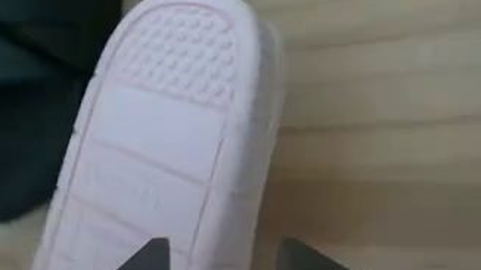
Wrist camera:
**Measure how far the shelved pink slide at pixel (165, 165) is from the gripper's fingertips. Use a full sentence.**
The gap from the gripper tips to the shelved pink slide at pixel (165, 165) is around 73 millimeters.

